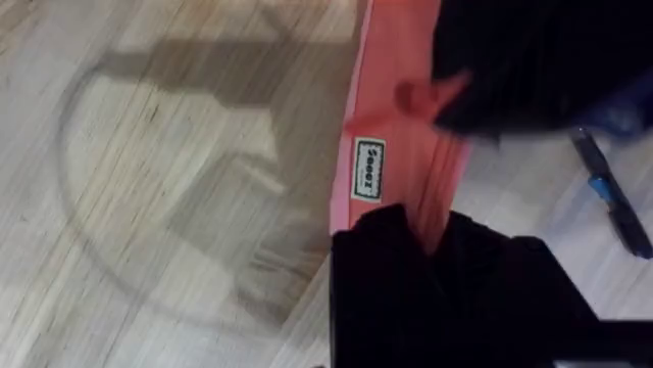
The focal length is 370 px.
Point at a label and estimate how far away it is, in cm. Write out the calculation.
Location: (369, 170)
Edges: (366, 201), (370, 137)
Apparent span = √((370 - 366)² + (201 - 137)²) = 64 px
Actual span ≈ 3.4 cm
Depth = focal length × actual span / apparent span = 370 × 3.4 / 64 = 19.7 cm
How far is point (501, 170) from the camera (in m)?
0.280
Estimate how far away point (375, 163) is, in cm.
19.5
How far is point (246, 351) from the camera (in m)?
0.269
